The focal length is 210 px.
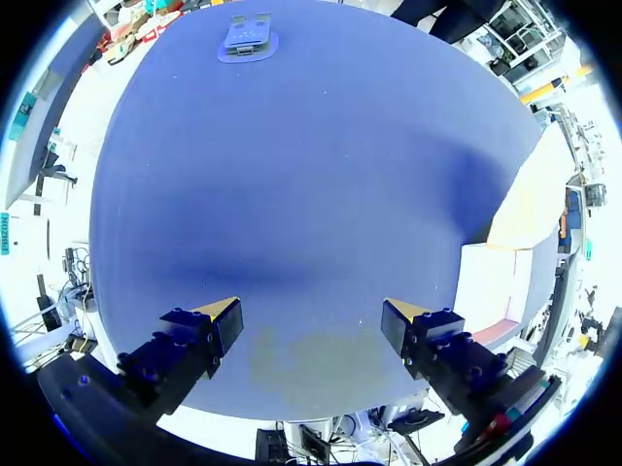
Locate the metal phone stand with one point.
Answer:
[248, 38]

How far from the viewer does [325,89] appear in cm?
19.8

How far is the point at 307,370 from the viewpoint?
184 millimetres

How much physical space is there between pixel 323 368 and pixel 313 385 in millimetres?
30

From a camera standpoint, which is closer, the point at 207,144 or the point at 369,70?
the point at 207,144

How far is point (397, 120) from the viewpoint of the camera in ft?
0.684

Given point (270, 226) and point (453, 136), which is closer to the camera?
point (270, 226)

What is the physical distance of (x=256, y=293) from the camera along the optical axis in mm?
180

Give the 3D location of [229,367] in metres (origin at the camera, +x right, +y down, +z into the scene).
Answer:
(-0.091, 0.153, 0.173)

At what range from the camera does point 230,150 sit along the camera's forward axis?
0.182 meters

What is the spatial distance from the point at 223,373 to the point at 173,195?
200mm

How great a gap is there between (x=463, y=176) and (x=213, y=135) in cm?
31.2

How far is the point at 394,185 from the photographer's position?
0.666 ft

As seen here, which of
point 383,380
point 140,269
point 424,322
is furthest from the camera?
point 383,380

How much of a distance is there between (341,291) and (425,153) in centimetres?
18.8

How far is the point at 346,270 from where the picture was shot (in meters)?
0.193

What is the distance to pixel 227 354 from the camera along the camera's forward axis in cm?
17.4

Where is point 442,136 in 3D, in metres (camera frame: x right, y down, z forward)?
(0.176, -0.124, 0.218)
